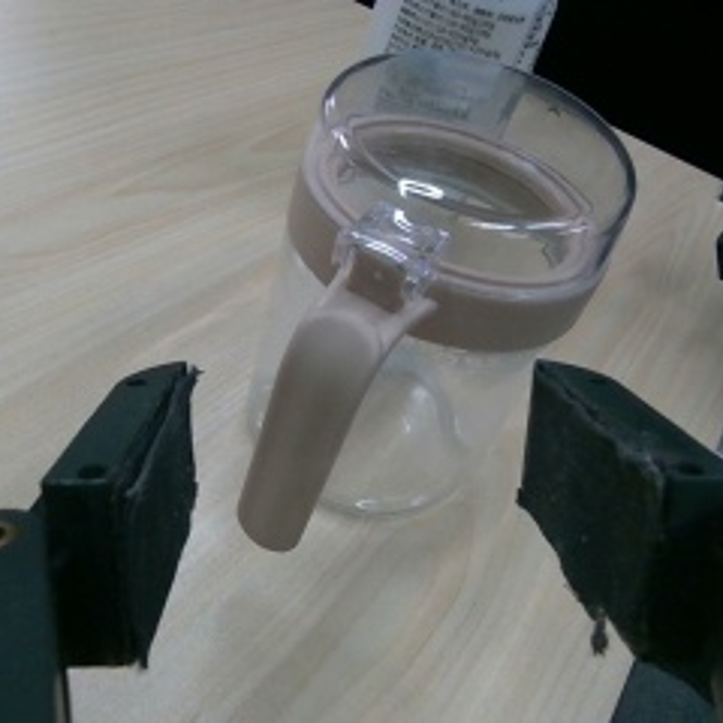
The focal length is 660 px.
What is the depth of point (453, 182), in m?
0.176
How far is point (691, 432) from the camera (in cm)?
26.4
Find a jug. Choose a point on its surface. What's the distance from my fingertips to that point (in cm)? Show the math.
Where the fingertips would meet: pixel (366, 405), depth: about 11.4 cm
Jug: pixel (387, 402), depth: about 16.5 cm
Ahead = object depth - fingertip depth = 16.5 - 11.4 = 5.1 cm
Right of the fingertips: about 1.0 cm
Down from the fingertips: about 0.3 cm
Straight-line distance = sqrt(ahead^2 + right^2 + down^2) = sqrt(5.1^2 + 1.0^2 + 0.3^2) = 5.2 cm
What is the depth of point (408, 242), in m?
0.123
